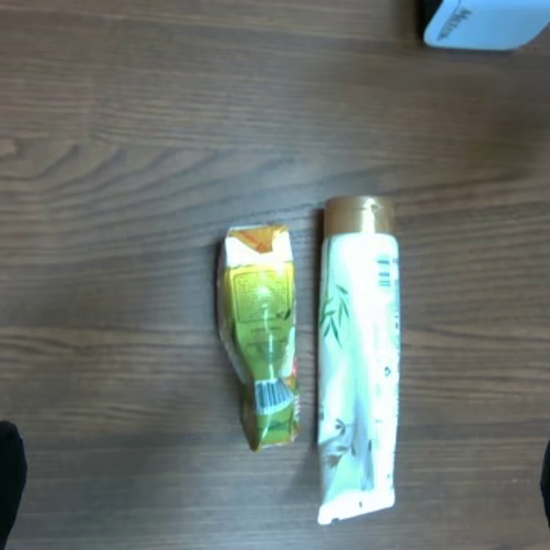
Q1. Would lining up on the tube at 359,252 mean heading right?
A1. yep

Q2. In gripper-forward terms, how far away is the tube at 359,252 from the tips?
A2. 21.4 centimetres

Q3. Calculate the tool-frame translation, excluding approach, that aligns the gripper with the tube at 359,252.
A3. right by 5.0 centimetres, down by 5.0 centimetres

